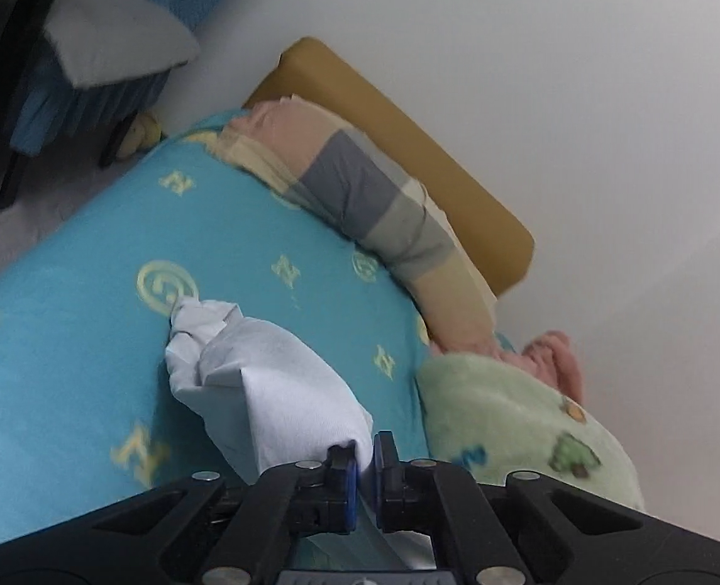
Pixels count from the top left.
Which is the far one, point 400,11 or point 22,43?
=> Point 400,11.
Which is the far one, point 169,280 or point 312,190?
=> Point 312,190.
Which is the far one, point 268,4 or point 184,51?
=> Point 268,4.
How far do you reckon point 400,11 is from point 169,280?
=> 92.1 cm.
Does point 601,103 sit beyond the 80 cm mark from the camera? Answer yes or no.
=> Yes.
